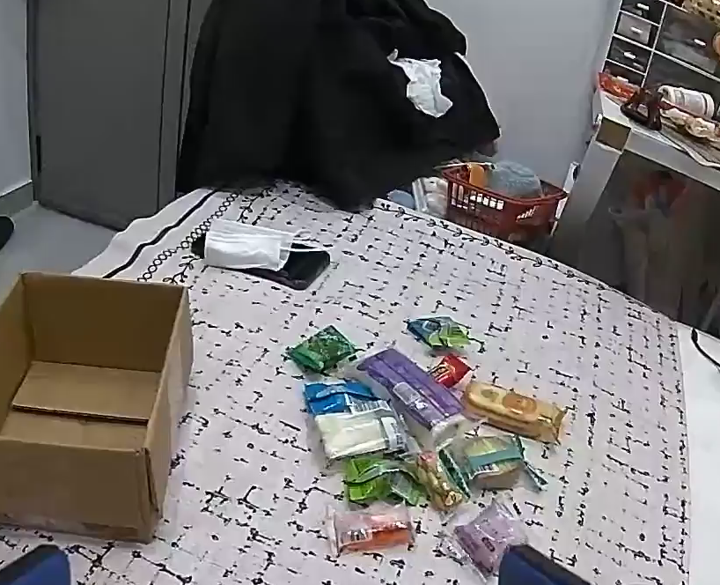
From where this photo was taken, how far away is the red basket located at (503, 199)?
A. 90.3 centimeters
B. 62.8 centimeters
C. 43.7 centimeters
A
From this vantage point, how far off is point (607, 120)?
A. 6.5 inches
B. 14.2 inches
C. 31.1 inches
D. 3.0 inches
C
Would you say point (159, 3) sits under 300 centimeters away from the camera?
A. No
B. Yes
B
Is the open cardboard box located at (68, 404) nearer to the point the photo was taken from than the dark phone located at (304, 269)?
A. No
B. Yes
B
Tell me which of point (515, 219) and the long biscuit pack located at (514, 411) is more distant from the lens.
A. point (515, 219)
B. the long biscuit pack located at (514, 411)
A
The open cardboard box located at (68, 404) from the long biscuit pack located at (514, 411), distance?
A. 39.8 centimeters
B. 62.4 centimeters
A
